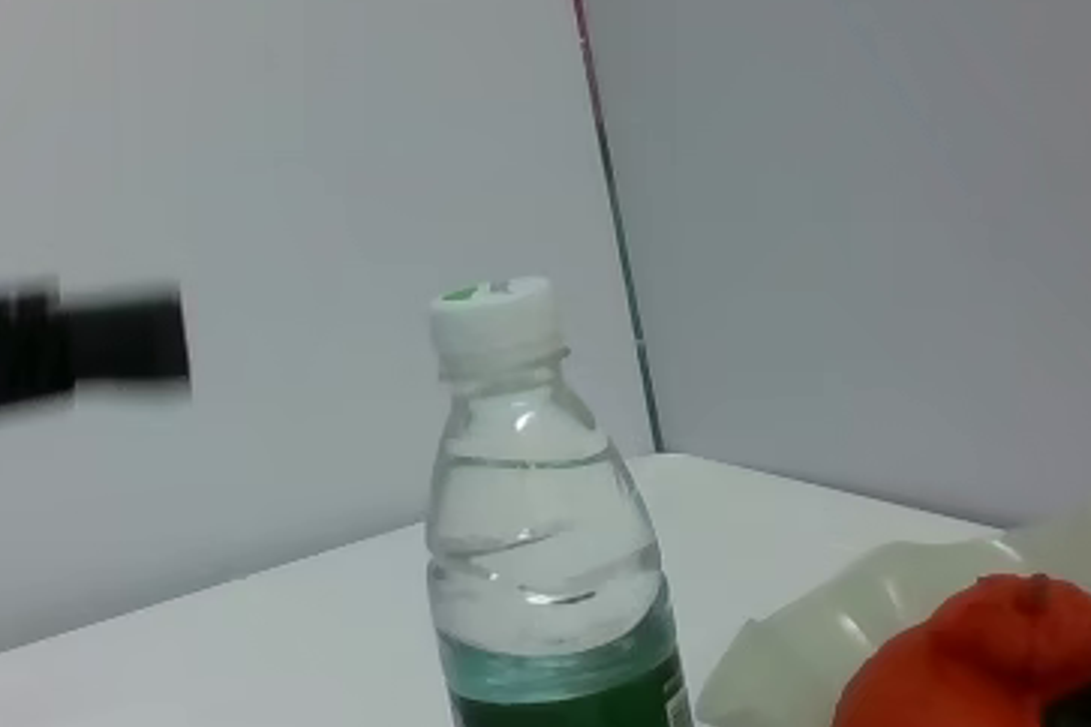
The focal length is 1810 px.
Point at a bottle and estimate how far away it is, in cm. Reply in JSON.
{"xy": [548, 581], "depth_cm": 43.0}
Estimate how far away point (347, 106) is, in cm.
89.3
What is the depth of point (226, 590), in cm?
87.2
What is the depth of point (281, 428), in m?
0.901
